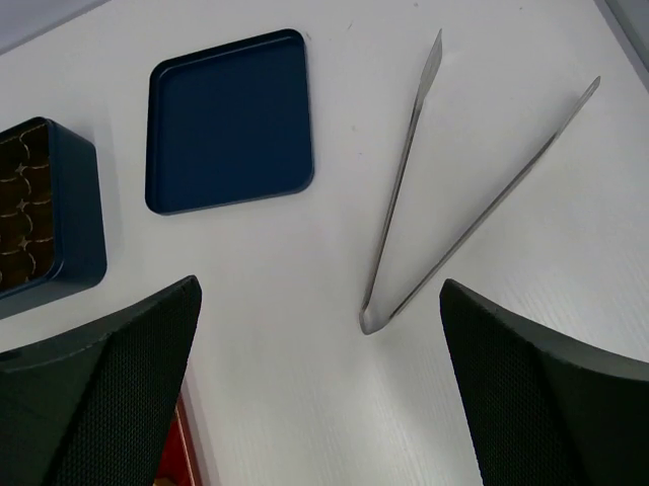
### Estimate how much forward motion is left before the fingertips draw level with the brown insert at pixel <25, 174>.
9.9 in

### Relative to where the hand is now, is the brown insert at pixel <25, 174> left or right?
left

